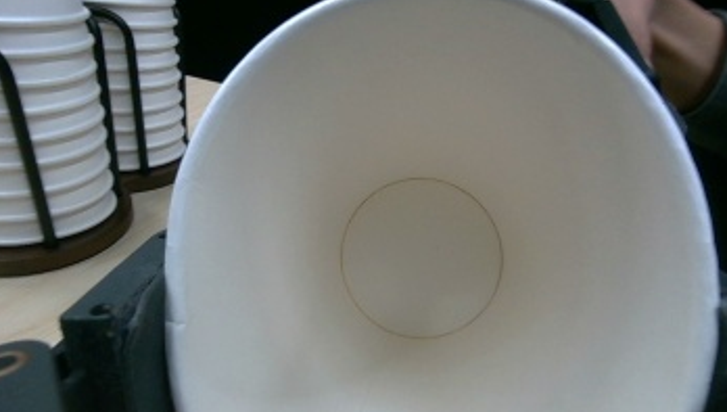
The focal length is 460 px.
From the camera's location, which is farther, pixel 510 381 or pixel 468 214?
pixel 468 214

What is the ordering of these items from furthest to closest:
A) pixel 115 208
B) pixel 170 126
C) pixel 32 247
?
1. pixel 170 126
2. pixel 115 208
3. pixel 32 247

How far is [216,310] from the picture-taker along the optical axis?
0.080 metres

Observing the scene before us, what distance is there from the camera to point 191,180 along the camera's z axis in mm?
73

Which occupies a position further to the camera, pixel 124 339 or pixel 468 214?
pixel 468 214

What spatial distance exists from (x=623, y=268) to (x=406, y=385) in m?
0.059

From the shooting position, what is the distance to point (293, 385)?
9.2cm

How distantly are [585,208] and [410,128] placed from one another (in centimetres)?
3.9

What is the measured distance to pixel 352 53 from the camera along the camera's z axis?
79 millimetres

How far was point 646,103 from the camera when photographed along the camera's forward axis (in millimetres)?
65

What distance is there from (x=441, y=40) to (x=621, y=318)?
57mm

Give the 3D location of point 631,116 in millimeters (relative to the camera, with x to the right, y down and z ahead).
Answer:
(40, -13, 68)

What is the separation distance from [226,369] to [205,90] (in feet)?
1.752

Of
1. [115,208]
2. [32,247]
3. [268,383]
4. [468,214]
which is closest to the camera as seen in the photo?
[268,383]

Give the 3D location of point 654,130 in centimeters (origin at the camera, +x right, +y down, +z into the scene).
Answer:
(4.2, -1.1, 6.6)

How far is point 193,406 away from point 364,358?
0.056 m

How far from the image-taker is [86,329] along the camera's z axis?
62 millimetres

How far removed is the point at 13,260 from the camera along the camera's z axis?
247 mm

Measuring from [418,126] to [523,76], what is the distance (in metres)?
0.026

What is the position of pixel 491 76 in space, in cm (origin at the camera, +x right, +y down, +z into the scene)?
(2.3, -2.3, 8.2)

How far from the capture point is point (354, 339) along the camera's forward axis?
124 millimetres

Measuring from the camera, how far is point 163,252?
0.081 meters
